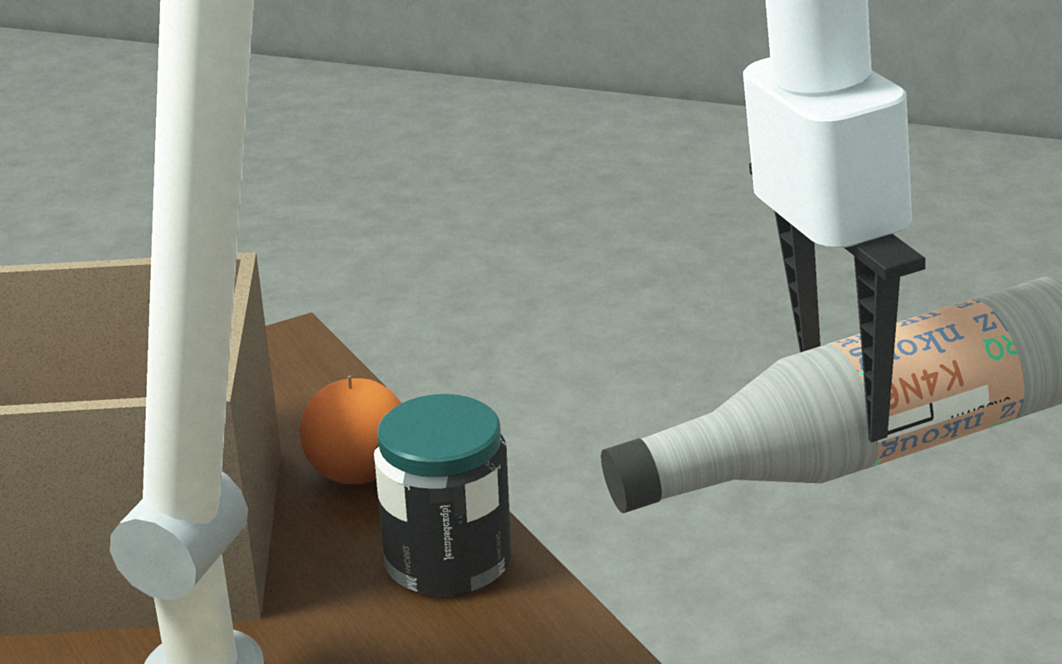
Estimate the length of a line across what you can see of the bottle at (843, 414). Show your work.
True span ~ 5.8 cm
Edges: (822, 346), (861, 469)
Span in pixels = sqrt((861 - 822)**2 + (469 - 346)**2) = 129 px
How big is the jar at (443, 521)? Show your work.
True span ~ 13.4 cm
Edges: (437, 394), (448, 596)
Span in pixels = sqrt((448 - 437)**2 + (596 - 394)**2) = 202 px
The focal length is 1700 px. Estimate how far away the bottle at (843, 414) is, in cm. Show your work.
Distance = focal length * true span / span in pixels = 1700 * 5.8 / 129 = 76.4 cm
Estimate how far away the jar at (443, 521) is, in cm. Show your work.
Distance = focal length * true span / span in pixels = 1700 * 13.4 / 202 = 112.8 cm
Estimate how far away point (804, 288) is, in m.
0.785
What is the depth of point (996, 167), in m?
3.818
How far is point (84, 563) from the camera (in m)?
1.085
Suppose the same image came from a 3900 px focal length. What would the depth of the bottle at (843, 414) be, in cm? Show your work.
Distance = focal length * true span / span in pixels = 3900 * 5.8 / 129 = 175.3 cm
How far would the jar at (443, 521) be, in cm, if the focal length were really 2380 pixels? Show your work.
Distance = focal length * true span / span in pixels = 2380 * 13.4 / 202 = 157.9 cm
